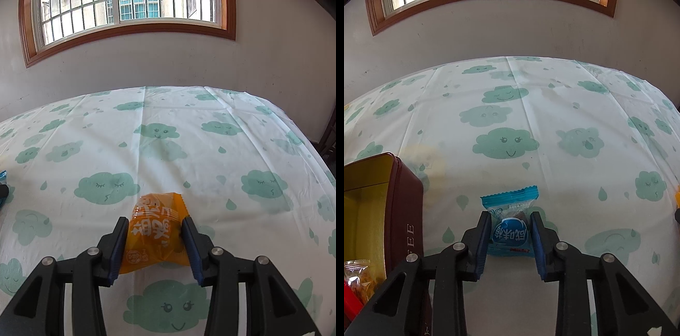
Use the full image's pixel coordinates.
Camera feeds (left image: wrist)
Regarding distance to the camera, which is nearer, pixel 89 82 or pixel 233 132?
pixel 233 132

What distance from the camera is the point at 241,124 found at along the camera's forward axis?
264 millimetres

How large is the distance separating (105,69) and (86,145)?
94.5 centimetres

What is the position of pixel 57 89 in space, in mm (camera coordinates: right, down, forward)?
(-808, -620, 880)

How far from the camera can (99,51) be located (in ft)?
2.49

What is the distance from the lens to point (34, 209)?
12.9cm

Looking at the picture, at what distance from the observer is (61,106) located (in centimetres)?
35.0

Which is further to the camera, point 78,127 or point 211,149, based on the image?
point 78,127

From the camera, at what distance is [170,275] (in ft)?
0.33

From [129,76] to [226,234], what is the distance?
42.32 inches

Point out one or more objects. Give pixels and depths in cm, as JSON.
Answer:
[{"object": "orange snack packet", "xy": [157, 230], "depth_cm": 9.0}]

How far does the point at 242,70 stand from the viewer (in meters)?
0.88

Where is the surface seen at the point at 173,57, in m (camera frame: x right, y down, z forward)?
(0.053, -0.708, 0.841)

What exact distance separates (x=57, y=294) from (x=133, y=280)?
6.5 centimetres

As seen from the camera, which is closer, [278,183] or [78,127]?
[278,183]

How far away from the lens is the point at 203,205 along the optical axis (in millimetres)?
145

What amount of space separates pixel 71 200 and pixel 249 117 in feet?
1.12

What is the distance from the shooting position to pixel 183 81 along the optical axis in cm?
95.3
